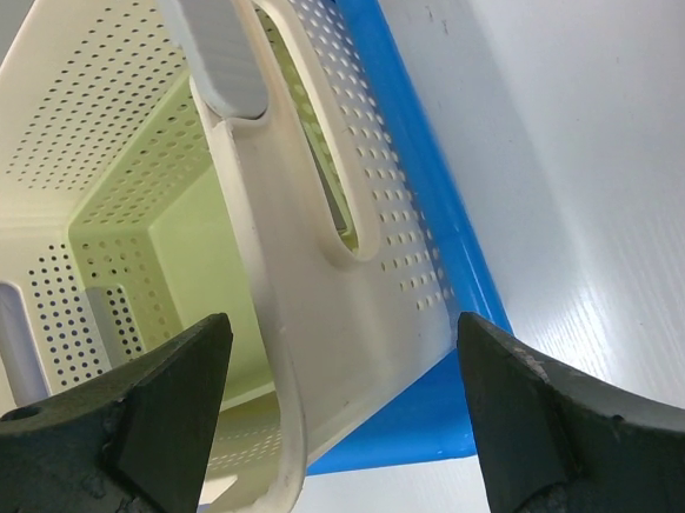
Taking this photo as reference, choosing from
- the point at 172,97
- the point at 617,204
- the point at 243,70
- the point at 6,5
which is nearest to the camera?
the point at 243,70

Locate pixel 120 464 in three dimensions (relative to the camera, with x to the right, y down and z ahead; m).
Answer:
(-0.037, 0.035, 0.076)

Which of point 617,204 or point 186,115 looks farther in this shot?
point 186,115

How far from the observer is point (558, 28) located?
0.920ft

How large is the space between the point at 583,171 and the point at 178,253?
0.370 meters

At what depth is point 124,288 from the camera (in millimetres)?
448

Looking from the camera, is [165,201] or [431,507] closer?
[431,507]

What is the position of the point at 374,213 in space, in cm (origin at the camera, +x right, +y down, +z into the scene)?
(1.3, -1.7, 18.8)

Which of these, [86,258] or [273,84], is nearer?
[273,84]

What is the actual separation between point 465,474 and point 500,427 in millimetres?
278

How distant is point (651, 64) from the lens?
0.846 ft

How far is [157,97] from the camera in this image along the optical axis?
13.31 inches

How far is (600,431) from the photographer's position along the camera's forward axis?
65 millimetres

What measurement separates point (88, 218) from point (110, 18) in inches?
8.75

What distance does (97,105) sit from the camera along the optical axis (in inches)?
12.98

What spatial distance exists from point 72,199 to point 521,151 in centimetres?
38.3

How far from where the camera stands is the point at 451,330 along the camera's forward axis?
23.1cm

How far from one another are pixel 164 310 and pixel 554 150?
15.12 inches

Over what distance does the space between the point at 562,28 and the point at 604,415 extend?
28.4cm

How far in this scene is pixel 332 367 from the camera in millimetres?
149

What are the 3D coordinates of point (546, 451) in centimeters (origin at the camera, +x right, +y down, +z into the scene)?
(3.7, 3.5, 8.1)

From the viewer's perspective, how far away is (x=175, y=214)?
0.460 metres

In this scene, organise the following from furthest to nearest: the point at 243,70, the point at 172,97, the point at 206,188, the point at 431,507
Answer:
1. the point at 206,188
2. the point at 431,507
3. the point at 172,97
4. the point at 243,70
